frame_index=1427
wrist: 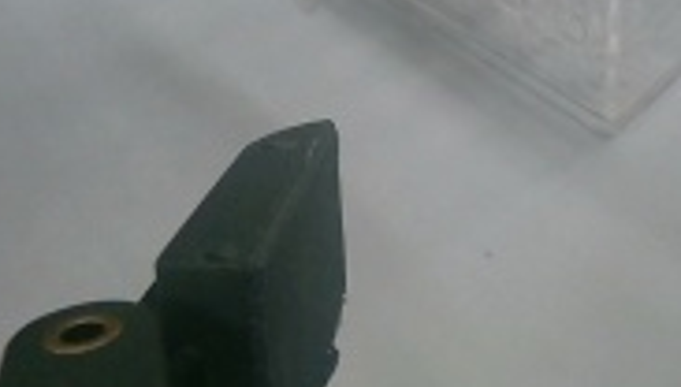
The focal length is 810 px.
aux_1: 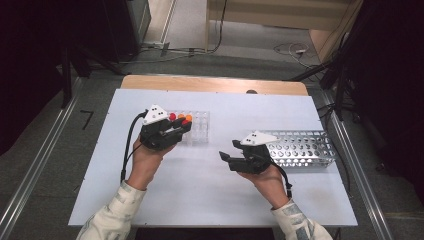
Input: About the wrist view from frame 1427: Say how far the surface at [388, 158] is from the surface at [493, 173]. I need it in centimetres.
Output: Approx. 3.2 centimeters.
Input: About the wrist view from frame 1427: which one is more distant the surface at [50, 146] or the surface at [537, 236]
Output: The surface at [50, 146].
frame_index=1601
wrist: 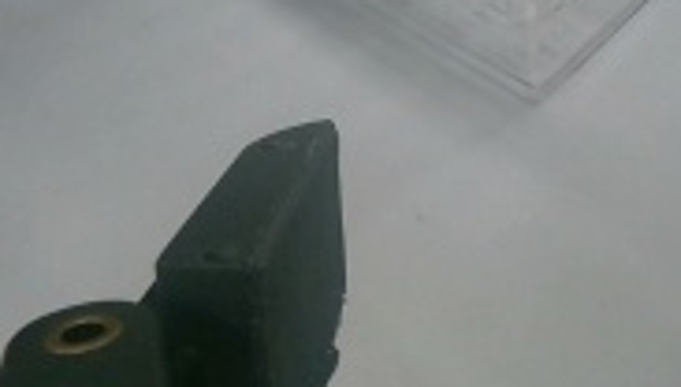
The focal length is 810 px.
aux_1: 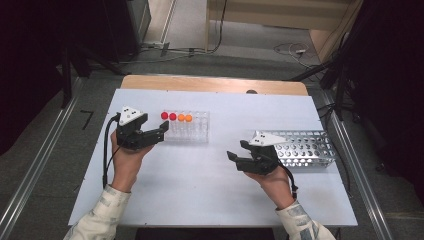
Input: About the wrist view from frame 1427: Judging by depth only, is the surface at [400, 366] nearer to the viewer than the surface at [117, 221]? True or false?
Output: True.
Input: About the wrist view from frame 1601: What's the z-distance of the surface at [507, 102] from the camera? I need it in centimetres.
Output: Approx. 24.5 centimeters.
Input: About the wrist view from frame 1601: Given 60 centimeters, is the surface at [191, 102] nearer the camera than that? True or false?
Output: True.
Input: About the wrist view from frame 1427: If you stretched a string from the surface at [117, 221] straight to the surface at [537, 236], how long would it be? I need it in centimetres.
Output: Approx. 12.2 centimeters.
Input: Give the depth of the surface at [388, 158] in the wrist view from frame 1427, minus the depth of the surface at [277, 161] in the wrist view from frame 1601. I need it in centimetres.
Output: 14.7 centimeters.
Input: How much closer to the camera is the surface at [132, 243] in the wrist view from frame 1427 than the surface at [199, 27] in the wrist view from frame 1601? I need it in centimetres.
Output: 4.9 centimeters.
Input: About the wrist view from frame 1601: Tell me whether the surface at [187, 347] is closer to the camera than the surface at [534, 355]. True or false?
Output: True.
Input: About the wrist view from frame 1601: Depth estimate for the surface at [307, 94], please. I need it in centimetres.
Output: Approx. 26.4 centimeters.
